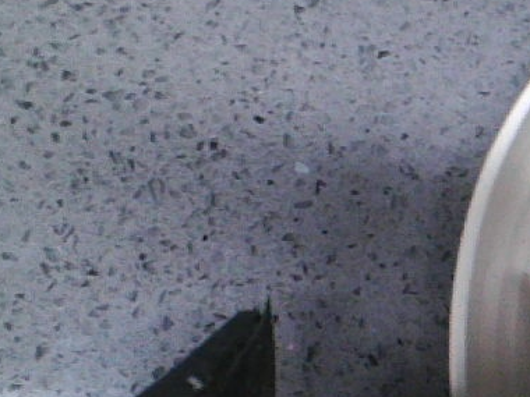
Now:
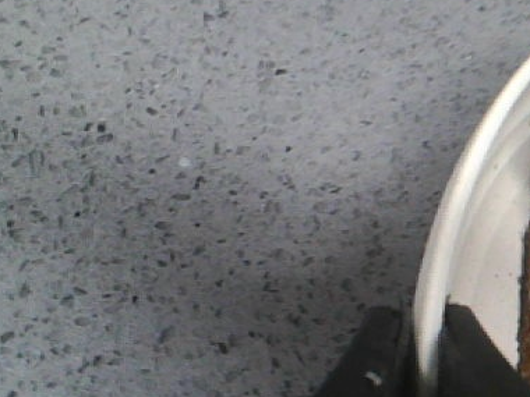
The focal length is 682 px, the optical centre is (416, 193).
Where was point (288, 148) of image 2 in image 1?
[404, 135]
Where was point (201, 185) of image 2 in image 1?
[321, 190]
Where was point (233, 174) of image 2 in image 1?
[351, 173]
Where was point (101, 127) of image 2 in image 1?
[213, 144]
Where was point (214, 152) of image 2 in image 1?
[328, 152]
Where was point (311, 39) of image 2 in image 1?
[410, 12]
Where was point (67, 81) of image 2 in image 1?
[173, 102]
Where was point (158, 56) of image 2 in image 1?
[256, 60]
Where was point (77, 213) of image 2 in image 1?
[203, 238]
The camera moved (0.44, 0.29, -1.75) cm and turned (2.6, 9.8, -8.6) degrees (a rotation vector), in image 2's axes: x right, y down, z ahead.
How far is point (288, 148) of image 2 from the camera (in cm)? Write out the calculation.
Same point in image 1: (404, 135)
Lens distortion: small
Corrected for the turn = (404, 135) rotated by (-2.6, -9.8, 8.6) degrees = (293, 155)
Disparity in y = 155 − 148 = 7 px, too small to triangulate
Estimated depth ≈ 17.8 cm
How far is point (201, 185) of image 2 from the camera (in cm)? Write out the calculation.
Same point in image 1: (321, 190)
Lens distortion: small
Corrected for the turn = (321, 190) rotated by (-2.6, -9.8, 8.6) degrees = (198, 198)
Disparity in y = 198 − 185 = 13 px
Pixels from centre = 198 − 193 = 5 px
Depth = (focal length × move down − pixels from centre × move ahead) ÷ disparity = (682 × 0.29 − 5 × (-1.75)) ÷ 13 = (197.78 − (-8.75)) ÷ 13 = 206.53 ÷ 13 = 15.9 cm
